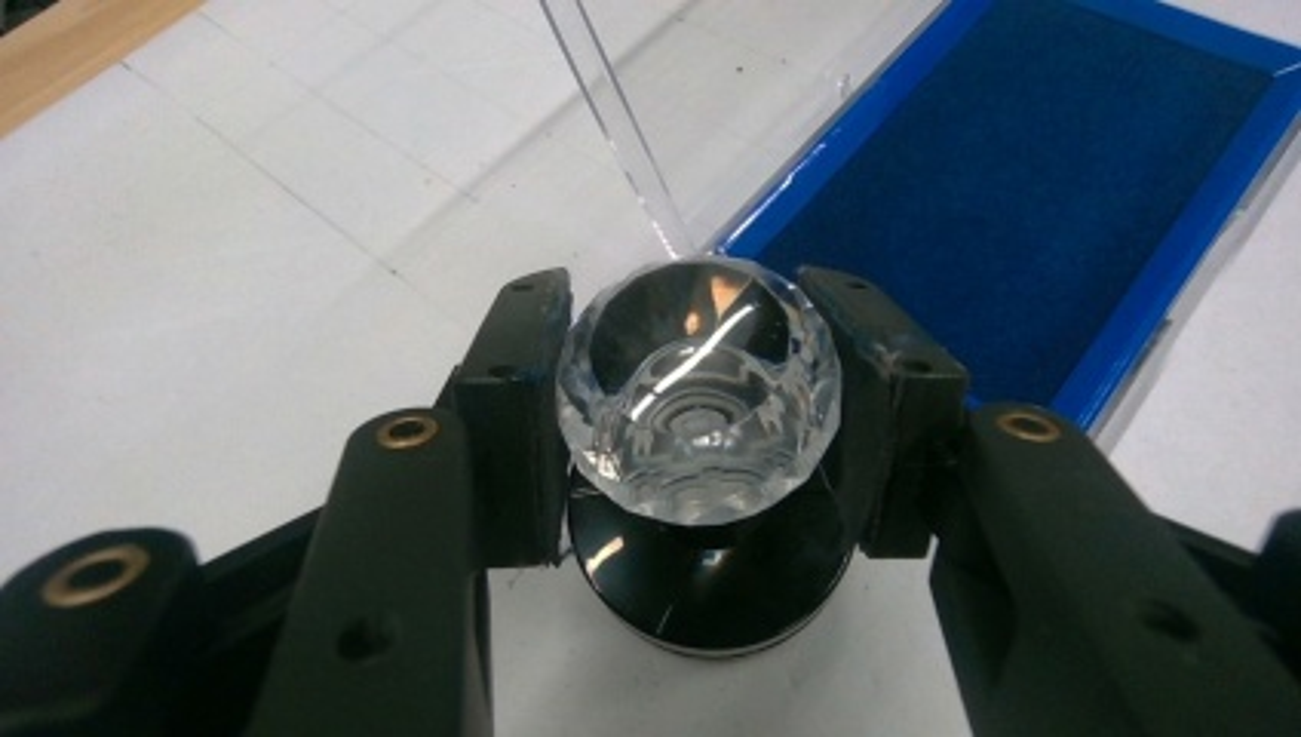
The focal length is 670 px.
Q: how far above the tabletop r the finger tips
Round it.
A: I'd estimate 4 cm.
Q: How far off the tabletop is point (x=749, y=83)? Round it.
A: It's 0 cm up.
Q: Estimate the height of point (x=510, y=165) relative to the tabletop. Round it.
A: Its height is 0 cm.
